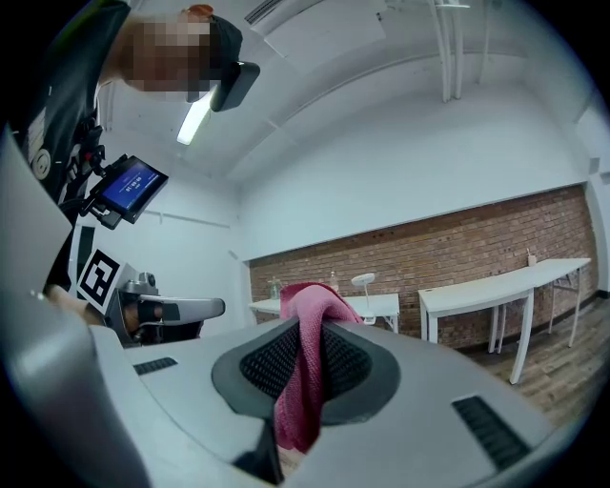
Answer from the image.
(1) Could you tell me how far apart the surface at x=327, y=340 and the surface at x=205, y=195 really are? Reply in plain English.
Solution: The surface at x=205, y=195 lies at a distance from the surface at x=327, y=340 of about 3.09 m.
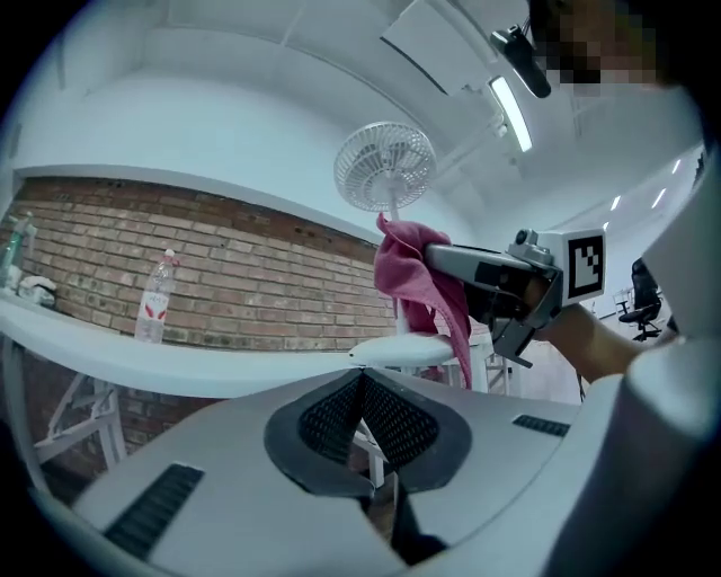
(2) Could you tell me how far apart the surface at x=398, y=282 and the surface at x=366, y=299 really are? Reply in plain English.
Solution: The surface at x=366, y=299 lies at a distance from the surface at x=398, y=282 of about 0.83 m.
